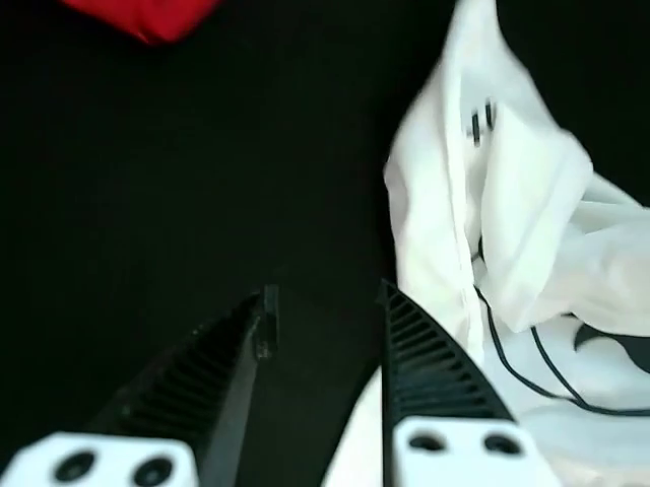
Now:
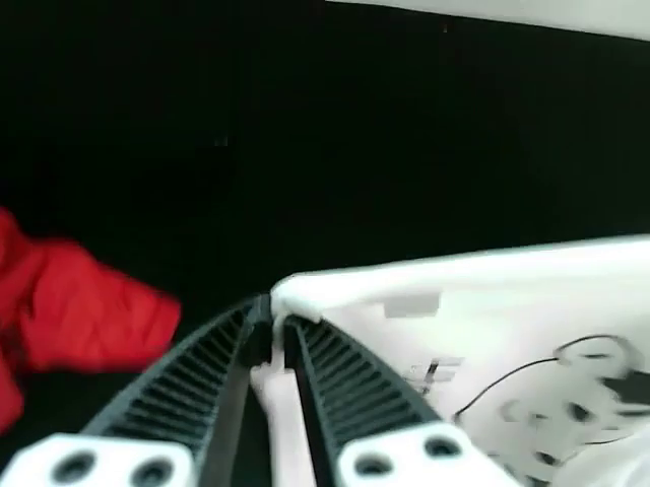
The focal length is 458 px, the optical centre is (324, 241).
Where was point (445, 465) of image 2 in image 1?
on the gripper
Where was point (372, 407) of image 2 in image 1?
on the gripper
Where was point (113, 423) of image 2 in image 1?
on the gripper
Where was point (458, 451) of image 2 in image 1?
on the gripper
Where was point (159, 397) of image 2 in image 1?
on the gripper
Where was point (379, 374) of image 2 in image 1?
on the gripper
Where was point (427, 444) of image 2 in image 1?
on the gripper
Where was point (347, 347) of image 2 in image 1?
on the gripper
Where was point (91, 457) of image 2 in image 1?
on the gripper
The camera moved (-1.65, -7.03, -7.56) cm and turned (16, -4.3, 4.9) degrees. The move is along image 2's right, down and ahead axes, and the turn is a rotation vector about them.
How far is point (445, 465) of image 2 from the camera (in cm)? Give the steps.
Match in image 1: it moves with the camera, so can't triangulate
Estimated depth ≈ 7.3 cm
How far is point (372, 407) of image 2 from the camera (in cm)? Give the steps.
Match in image 1: it moves with the camera, so can't triangulate
Estimated depth ≈ 8.9 cm
